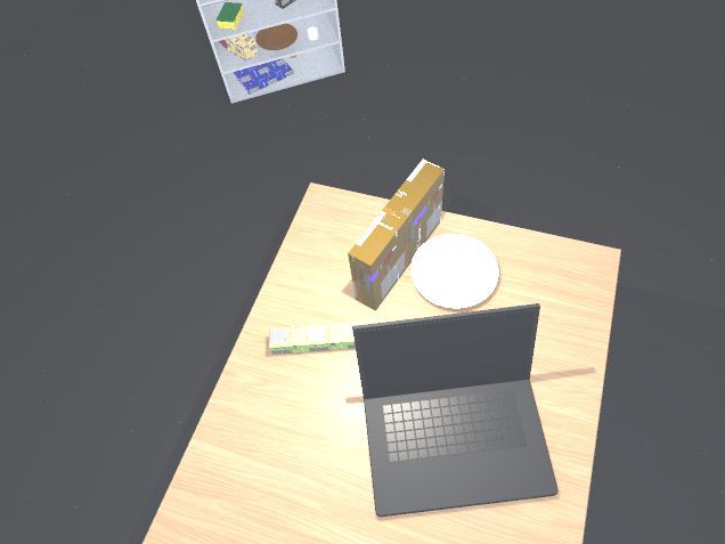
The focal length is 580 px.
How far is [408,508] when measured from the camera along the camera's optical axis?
1060 millimetres

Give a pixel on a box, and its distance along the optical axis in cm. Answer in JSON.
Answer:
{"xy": [397, 235], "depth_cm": 117.4}

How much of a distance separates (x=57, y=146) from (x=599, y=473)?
2467 mm

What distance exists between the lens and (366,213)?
142.7cm

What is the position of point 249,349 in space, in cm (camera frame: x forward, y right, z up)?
(126.1, -24.5, -16.8)

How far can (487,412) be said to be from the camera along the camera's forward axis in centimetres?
114.0

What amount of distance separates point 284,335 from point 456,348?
368mm

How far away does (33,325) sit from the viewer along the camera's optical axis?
2097 mm

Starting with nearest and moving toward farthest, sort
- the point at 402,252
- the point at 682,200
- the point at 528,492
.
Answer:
the point at 528,492
the point at 402,252
the point at 682,200

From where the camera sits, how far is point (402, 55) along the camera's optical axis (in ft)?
8.870

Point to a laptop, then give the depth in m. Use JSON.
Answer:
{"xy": [453, 411], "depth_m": 1.146}

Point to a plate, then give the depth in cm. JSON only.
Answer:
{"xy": [454, 270], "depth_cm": 132.2}

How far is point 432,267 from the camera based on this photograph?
133.1 cm

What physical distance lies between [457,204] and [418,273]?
993 millimetres

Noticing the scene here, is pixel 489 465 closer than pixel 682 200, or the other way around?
pixel 489 465

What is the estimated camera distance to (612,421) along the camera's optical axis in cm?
177.5

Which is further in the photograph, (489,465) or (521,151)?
(521,151)

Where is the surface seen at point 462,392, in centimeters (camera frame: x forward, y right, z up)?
(116.5, 20.0, -24.3)

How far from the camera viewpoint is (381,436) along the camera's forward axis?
113.2cm

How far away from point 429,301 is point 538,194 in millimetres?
1146
